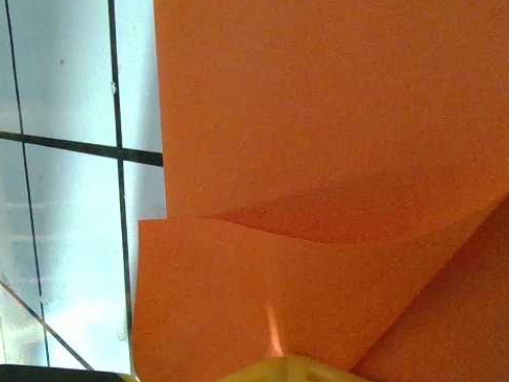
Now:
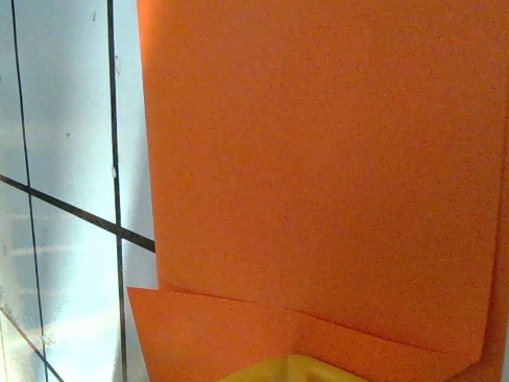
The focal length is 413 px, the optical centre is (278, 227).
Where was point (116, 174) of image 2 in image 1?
[116, 89]
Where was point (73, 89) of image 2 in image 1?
[67, 6]
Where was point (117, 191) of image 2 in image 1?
[117, 108]
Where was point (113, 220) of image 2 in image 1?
[113, 143]
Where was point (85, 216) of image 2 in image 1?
[82, 148]
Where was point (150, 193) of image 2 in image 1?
[155, 98]
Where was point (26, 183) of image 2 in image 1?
[19, 130]
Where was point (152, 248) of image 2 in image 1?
[160, 164]
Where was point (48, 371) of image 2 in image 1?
[47, 333]
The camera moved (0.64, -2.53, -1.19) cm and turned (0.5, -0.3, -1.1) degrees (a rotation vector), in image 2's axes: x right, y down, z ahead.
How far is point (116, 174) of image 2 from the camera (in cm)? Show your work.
Match in image 1: (116, 89)
Lens distortion: small
With the camera's turn undone = (116, 89) rotated by (-0.5, 0.3, 1.1) degrees = (122, 90)
Parallax in y = 90 − 174 = -84 px
Pixels from centre = 90 − 227 = -137 px
Depth = (focal length × move down − pixels from centre × move ahead) ÷ parallax = (413 × (-2.53) − (-137) × (-1.19)) ÷ (-84) = (-1044.89 − 163.03) ÷ (-84) = -1207.92 ÷ (-84) = 14.4 cm
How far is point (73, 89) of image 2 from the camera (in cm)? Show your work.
Match in image 1: (67, 6)
Lens distortion: small
With the camera's turn undone = (67, 6) rotated by (-0.5, 0.3, 1.1) degrees = (75, 7)
Parallax in y = 7 − 89 = -82 px
Pixels from centre = 7 − 227 = -220 px
Depth = (focal length × move down − pixels from centre × move ahead) ÷ parallax = (413 × (-2.53) − (-220) × (-1.19)) ÷ (-82) = (-1044.89 − 261.8) ÷ (-82) = -1306.69 ÷ (-82) = 15.9 cm
